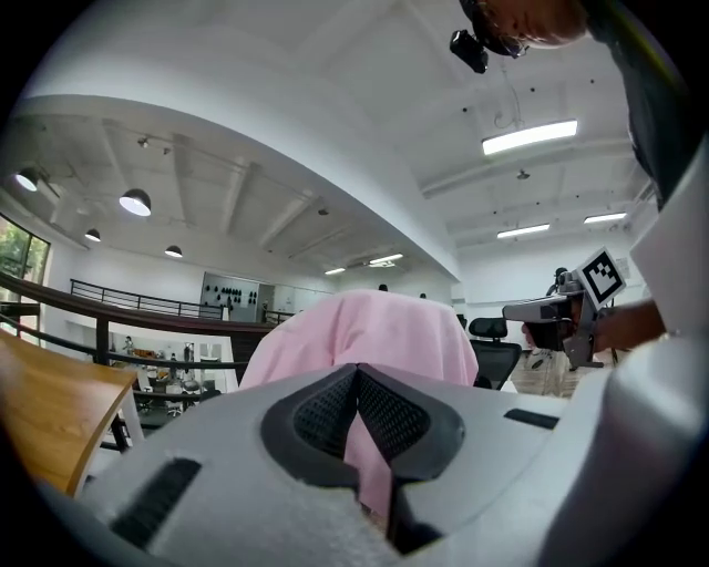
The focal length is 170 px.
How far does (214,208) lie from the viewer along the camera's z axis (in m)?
3.786

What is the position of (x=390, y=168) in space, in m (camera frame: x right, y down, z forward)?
(0.549, -1.728, 2.219)

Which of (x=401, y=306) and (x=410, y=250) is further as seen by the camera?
(x=410, y=250)

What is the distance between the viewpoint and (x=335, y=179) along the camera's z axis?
137.2 cm

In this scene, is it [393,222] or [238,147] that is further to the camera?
[393,222]

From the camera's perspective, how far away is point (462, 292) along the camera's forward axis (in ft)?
15.035

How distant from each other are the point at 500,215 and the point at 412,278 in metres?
3.370

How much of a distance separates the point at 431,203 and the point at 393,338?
13.391ft

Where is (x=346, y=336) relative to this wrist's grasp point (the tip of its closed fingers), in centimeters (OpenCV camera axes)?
(-1.6, 0.0, 5.3)

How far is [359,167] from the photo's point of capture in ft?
5.516

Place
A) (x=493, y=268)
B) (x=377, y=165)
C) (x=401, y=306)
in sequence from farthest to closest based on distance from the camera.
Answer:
(x=493, y=268) > (x=377, y=165) > (x=401, y=306)

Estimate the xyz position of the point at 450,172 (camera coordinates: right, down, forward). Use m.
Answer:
(1.851, -2.134, 2.617)

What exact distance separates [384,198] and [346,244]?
12.102 feet

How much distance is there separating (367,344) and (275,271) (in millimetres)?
6961

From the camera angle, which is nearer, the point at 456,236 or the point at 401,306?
the point at 401,306

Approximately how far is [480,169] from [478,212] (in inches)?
55.64

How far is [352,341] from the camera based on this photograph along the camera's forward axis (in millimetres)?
155

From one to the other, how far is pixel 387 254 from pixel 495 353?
197.29 inches

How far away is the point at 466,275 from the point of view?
15.130 ft

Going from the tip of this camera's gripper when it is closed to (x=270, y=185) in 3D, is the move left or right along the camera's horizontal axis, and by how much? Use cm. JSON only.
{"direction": "left", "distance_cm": 188.7}

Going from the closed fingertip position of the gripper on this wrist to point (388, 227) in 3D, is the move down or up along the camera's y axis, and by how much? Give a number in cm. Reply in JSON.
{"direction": "up", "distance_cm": 76.1}

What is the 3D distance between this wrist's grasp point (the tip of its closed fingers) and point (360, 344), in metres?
0.040

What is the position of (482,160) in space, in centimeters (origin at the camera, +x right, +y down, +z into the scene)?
(229.9, -220.7, 215.1)

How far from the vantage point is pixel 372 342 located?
0.152m

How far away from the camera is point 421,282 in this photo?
5.574 meters

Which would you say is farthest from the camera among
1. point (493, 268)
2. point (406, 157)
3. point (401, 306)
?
point (493, 268)

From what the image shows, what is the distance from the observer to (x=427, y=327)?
0.184 meters
